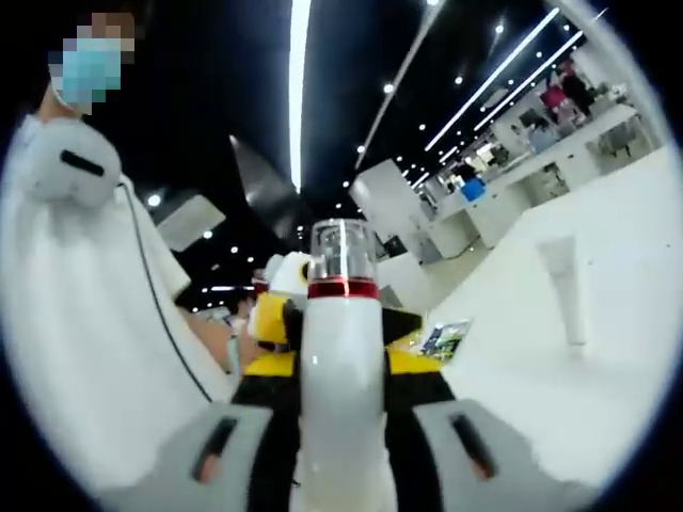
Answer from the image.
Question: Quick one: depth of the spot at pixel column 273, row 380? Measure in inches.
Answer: 3.1

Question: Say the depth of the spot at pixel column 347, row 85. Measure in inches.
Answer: 91.0

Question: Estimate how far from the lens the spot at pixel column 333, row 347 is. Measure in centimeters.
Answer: 8.7

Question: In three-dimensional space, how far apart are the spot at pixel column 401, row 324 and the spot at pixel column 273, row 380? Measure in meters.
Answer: 0.069

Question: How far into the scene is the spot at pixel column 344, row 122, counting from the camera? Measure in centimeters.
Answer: 308.1

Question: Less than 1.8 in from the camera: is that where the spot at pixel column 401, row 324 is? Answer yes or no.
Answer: no

